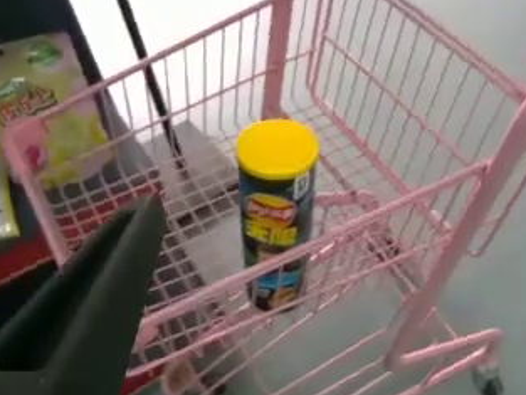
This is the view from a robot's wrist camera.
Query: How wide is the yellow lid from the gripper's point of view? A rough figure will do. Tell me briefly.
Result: 7 cm wide.
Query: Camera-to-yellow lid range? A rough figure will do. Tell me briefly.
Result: Roughly 46 cm.
